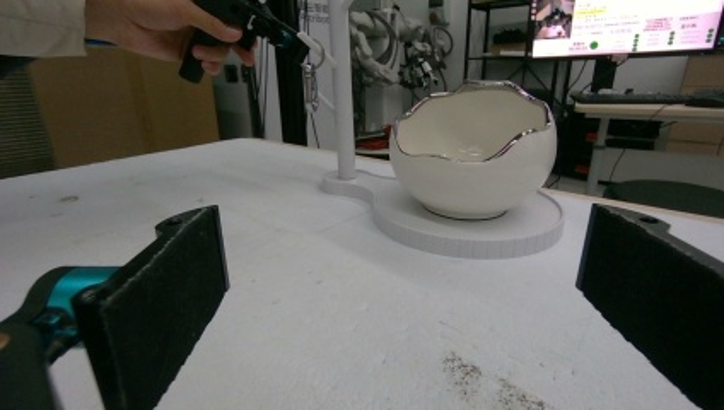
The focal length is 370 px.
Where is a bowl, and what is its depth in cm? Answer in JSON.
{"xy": [473, 139], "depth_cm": 34.5}
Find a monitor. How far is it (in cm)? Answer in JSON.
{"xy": [581, 28], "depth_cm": 144.2}
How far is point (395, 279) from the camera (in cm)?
24.3
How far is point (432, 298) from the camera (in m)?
0.222
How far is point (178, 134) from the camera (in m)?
1.406
